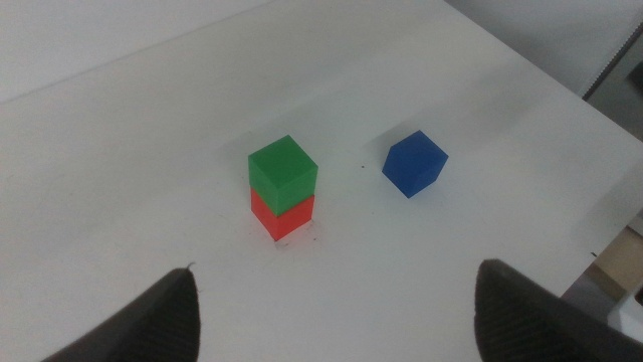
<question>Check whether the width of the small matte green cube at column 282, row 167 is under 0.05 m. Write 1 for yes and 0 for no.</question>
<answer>0</answer>
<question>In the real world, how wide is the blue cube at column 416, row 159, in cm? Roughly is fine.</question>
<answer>7 cm</answer>
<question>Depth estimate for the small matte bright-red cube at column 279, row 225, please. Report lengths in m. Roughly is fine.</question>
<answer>0.49 m</answer>
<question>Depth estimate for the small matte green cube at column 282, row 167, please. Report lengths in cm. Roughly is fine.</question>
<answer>45 cm</answer>
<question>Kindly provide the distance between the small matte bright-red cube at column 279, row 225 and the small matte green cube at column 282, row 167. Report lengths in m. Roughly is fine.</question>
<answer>0.07 m</answer>
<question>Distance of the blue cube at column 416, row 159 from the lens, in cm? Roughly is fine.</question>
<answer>53 cm</answer>
